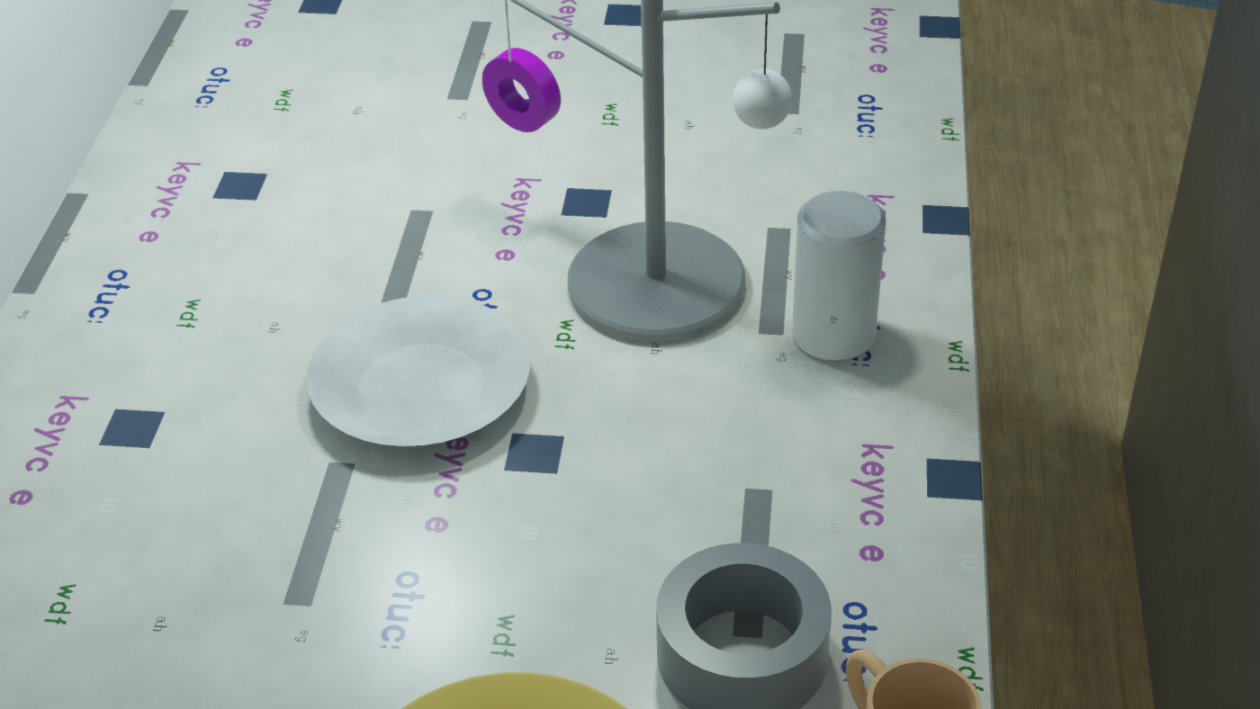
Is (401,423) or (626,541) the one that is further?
(401,423)

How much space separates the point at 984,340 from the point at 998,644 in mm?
601

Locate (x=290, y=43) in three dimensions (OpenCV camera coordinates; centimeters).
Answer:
(-33.2, -30.4, 178.9)

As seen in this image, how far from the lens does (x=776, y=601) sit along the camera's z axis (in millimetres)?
1223

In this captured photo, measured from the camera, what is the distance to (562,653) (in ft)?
3.995

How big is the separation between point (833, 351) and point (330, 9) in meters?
0.710

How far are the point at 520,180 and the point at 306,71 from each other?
280 mm

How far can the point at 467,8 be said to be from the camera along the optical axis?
1.831 m

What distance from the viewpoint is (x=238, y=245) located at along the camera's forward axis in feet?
5.096

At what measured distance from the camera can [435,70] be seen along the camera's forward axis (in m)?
1.748

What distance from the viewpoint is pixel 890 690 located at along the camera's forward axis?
1117 millimetres

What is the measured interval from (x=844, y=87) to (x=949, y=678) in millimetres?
751

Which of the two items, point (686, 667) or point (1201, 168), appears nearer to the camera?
point (686, 667)

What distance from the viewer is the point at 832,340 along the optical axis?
4.621 ft

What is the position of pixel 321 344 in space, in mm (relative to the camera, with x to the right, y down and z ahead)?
(-239, -8, 1421)

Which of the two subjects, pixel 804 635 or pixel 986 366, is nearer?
pixel 804 635

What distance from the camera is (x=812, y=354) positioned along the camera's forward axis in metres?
1.425
